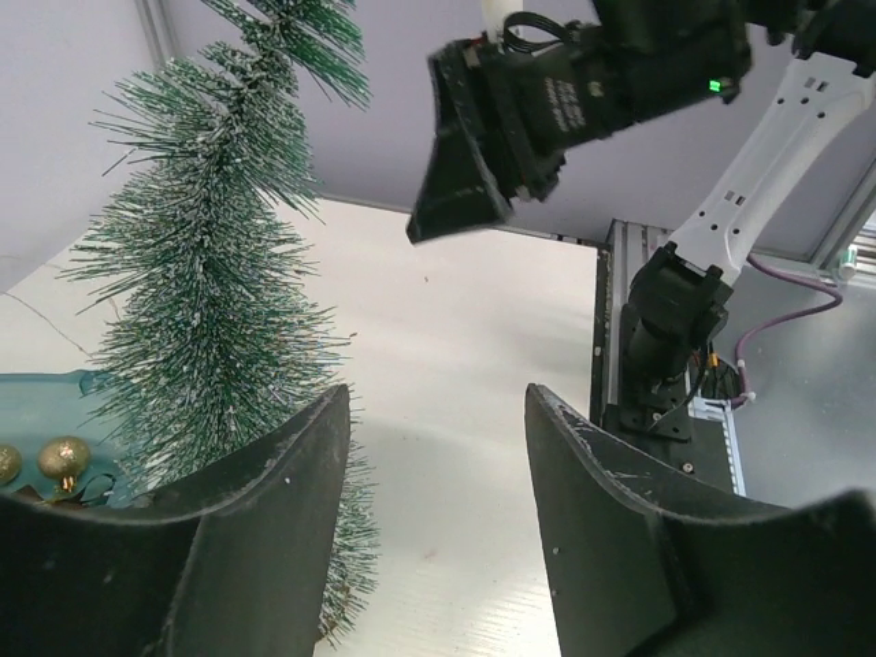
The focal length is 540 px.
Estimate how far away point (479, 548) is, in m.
0.446
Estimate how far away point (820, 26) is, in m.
0.361
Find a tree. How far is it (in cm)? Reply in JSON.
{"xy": [216, 349], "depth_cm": 23.9}
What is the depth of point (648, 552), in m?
0.062
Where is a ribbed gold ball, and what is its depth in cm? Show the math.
Location: (10, 457)
Opposite edges: (10, 446), (10, 481)
Span in pixels = 481 − 446 = 35 px
Real span ≈ 2.9 cm
Depth = focal length × real span ÷ span in pixels = 540 × 2.9 ÷ 35 = 44.7 cm
